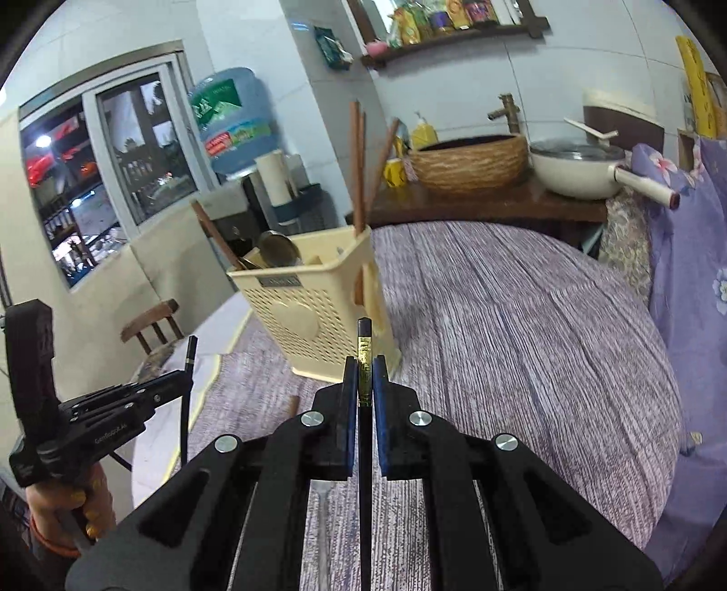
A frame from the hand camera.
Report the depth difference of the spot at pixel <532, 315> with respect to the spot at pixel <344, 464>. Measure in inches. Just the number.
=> 9.2
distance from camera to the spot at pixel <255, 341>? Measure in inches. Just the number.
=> 16.9
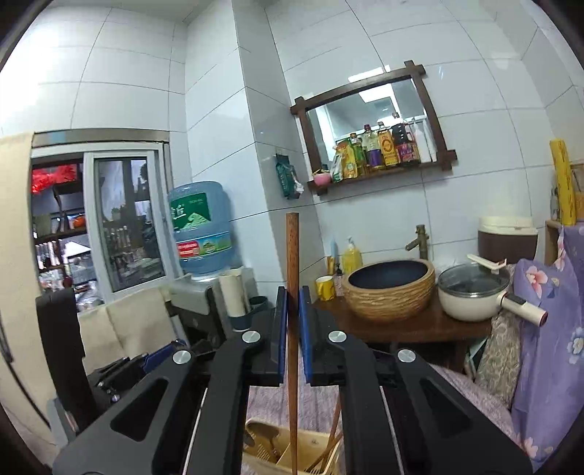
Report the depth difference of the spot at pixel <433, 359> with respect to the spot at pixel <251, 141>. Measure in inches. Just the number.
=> -12.2
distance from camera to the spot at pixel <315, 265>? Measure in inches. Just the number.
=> 45.5
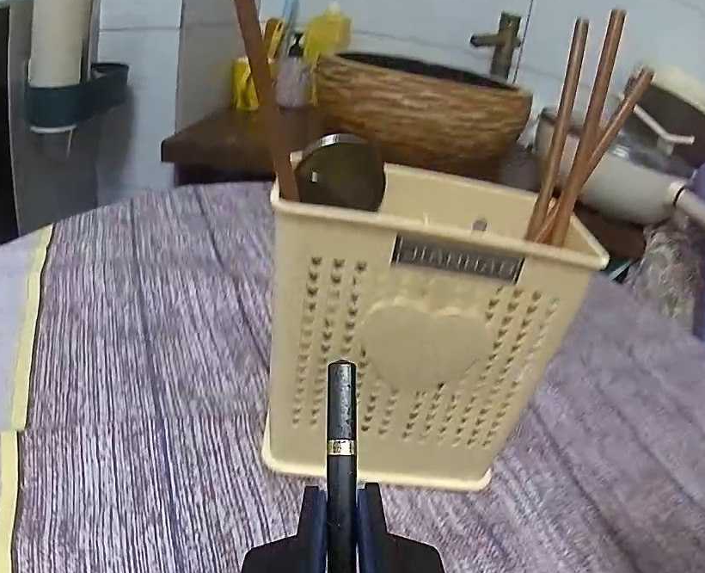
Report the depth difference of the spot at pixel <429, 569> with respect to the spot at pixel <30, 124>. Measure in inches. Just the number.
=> -21.7
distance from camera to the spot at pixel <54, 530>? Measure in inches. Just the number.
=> 8.3
